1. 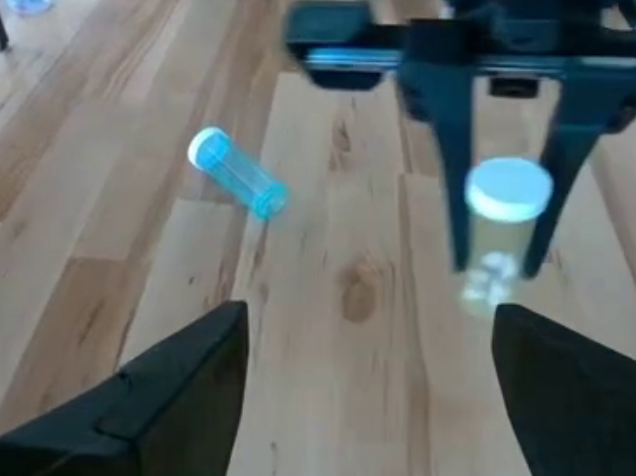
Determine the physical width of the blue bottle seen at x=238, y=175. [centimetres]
2.5 centimetres.
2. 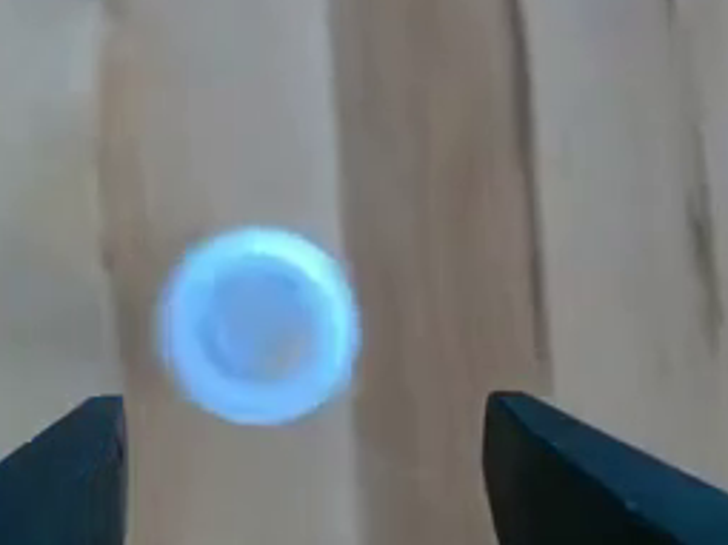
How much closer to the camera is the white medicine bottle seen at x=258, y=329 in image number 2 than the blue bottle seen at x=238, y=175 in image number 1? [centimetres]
11.7 centimetres.
